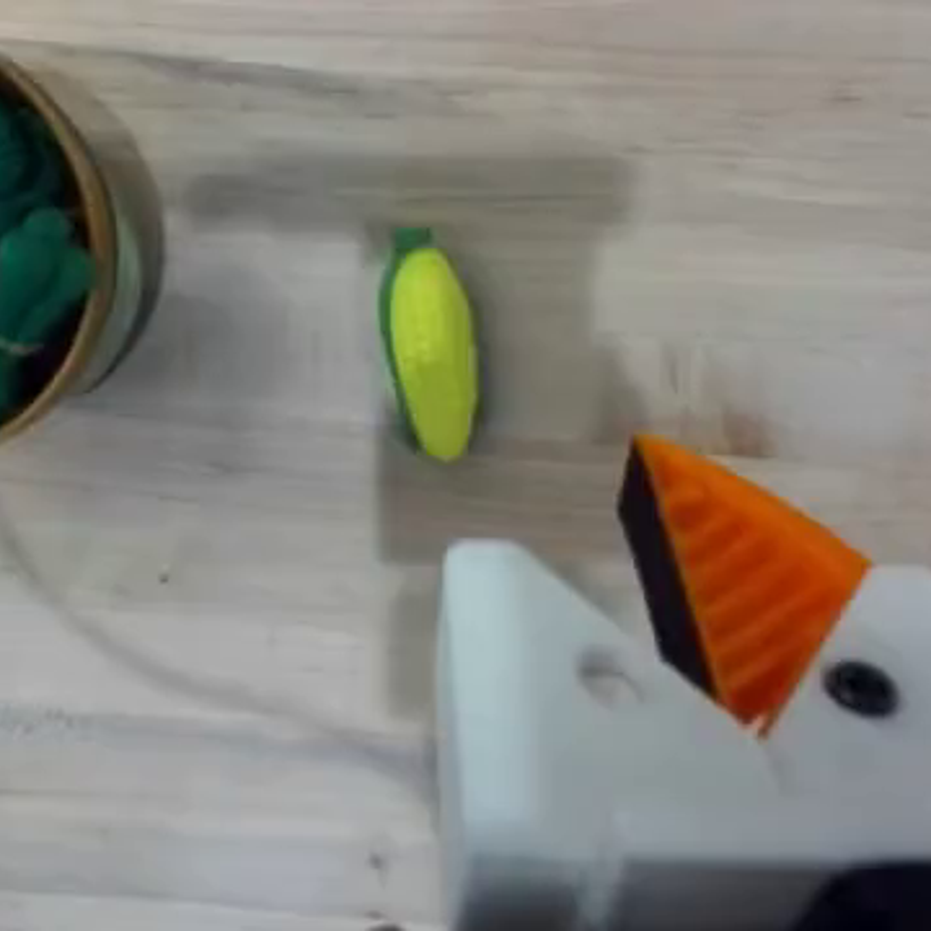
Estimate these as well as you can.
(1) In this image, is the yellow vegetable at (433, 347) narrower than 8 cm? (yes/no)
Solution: Yes.
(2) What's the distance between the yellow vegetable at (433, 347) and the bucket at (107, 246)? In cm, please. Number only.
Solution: 12.3
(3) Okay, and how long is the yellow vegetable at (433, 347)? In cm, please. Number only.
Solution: 9.0
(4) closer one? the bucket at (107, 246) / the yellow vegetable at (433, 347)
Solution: bucket
